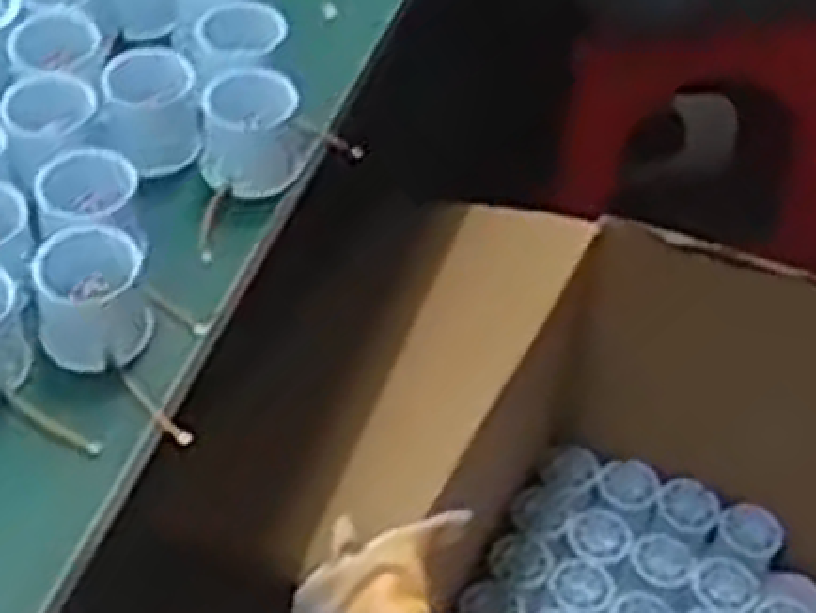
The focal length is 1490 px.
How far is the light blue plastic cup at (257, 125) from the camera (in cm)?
83.4
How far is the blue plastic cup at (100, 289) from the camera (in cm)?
73.3
